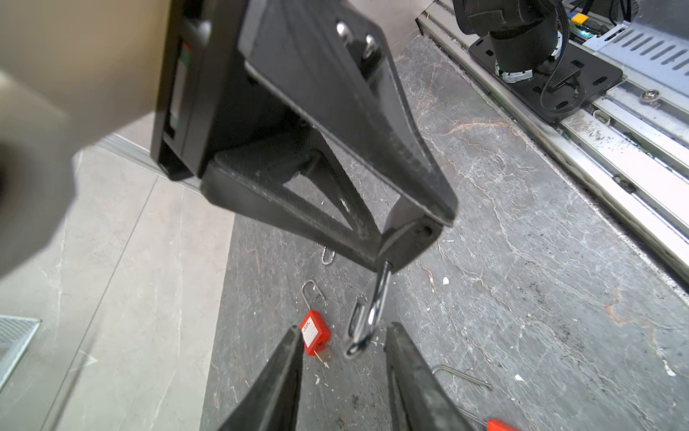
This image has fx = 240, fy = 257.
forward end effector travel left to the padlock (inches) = 7.1
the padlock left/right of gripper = left
